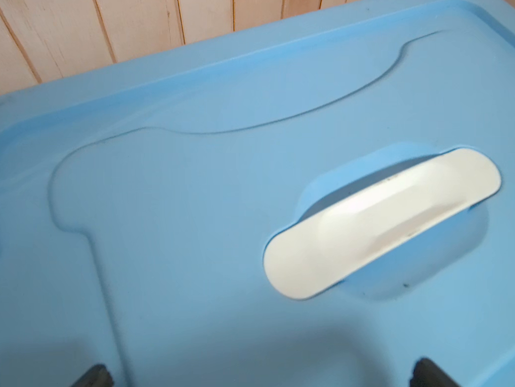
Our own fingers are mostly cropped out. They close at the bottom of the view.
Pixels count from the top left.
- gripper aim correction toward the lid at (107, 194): Left: 5.9 centimetres, then up: 2.8 centimetres.
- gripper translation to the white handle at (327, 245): Right: 2.7 centimetres, then up: 1.4 centimetres, then forward: 4.1 centimetres.
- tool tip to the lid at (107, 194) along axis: 5.6 centimetres.
